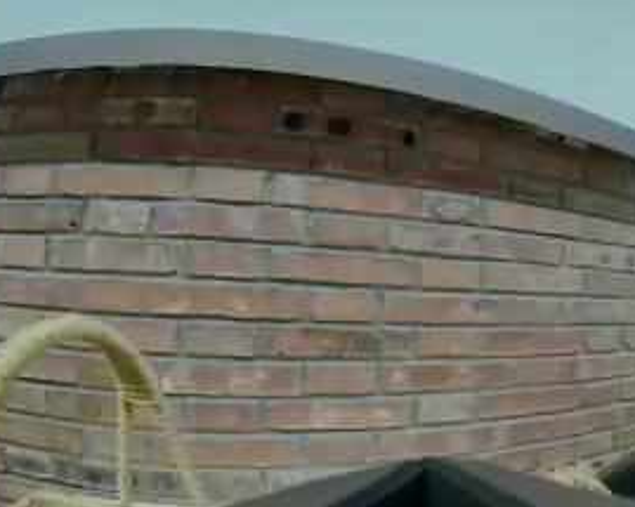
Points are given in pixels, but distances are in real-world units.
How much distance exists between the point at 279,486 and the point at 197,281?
349 mm

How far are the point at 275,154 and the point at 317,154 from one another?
6.7 centimetres

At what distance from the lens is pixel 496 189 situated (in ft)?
1.925

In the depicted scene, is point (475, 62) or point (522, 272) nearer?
point (475, 62)

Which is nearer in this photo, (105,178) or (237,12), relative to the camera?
(237,12)

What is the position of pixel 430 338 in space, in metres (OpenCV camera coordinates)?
(0.183, 0.141, 0.557)

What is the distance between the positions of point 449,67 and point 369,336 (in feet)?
1.388

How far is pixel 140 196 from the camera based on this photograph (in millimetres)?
565

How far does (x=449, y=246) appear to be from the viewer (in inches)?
22.59

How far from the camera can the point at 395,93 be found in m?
0.595

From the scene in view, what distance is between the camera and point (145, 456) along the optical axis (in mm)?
523

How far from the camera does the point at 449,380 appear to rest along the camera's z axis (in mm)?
550

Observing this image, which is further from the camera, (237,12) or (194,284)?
(194,284)

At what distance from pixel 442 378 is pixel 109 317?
1.786 ft

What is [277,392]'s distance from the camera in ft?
1.775

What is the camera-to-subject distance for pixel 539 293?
1.874ft

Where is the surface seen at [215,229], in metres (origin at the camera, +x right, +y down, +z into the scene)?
(-0.156, -0.037, 0.564)
